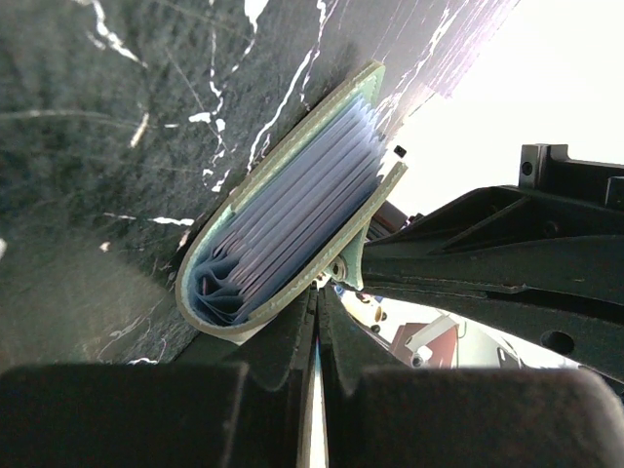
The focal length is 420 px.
Is the surface at column 239, row 259 further away from the camera than the surface at column 527, row 55? True or false?
False
From the surface at column 527, row 55, how far is the surface at column 61, row 282 in m? Round it. Just the number.
0.73
Does the surface at column 326, row 210 fall at a range of less than 0.2 m from the camera? True or false?
True
Would you say the surface at column 61, row 282 sits under 0.05 m away from the camera? True or false?
False
In three-dimensional space, how far apart are the surface at column 116, row 317 and the surface at column 599, row 320 in m? Round it. Just the number.
0.13
